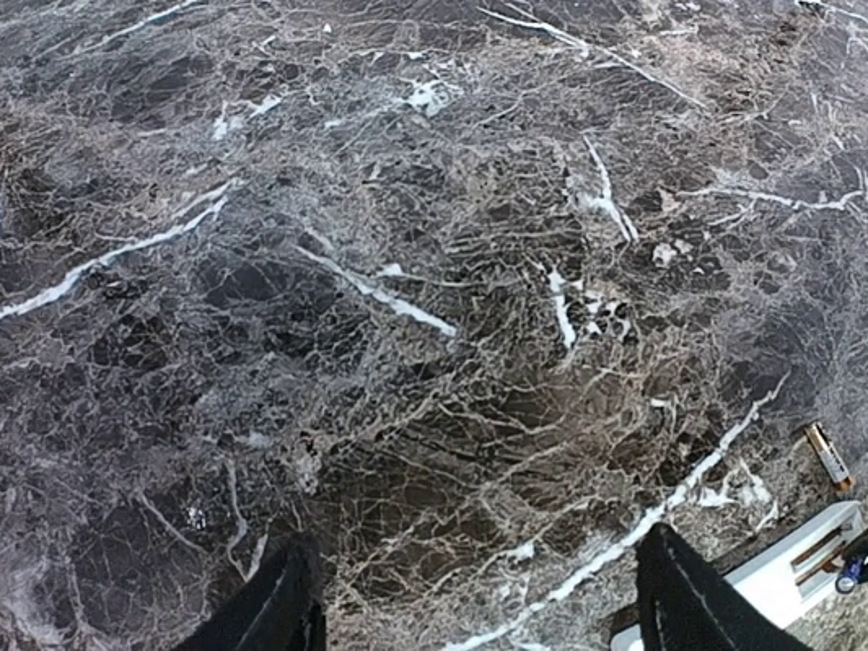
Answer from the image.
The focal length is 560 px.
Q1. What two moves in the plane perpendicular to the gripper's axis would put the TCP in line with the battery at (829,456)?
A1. Right: 19.0 centimeters and down: 10.8 centimeters

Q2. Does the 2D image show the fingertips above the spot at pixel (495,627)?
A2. Yes

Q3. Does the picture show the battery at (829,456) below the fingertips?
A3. No

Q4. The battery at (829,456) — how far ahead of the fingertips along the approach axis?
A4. 12.0 centimeters

